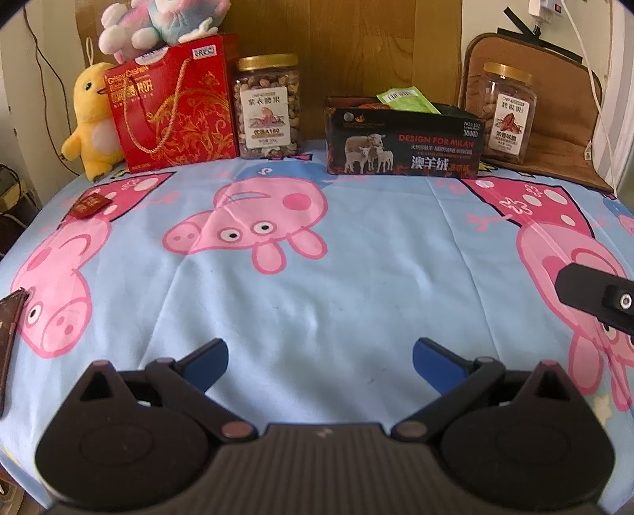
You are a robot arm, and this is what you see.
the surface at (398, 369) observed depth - 16 cm.
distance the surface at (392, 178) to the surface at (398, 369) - 24 cm.
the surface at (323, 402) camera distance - 15 cm.
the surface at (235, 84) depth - 32 cm.
